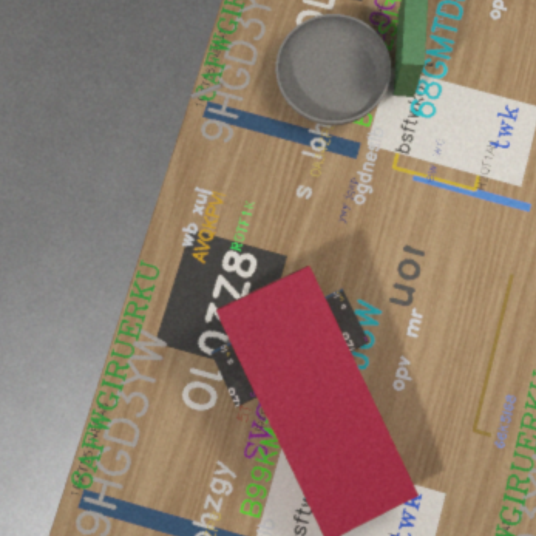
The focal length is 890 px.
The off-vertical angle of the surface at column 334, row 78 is 90°.
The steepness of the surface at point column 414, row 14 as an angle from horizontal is 0°.
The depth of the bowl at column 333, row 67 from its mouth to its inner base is 2.3 centimeters.
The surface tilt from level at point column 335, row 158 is 0°.
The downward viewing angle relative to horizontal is 80°.
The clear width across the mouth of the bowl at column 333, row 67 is 10.7 centimeters.
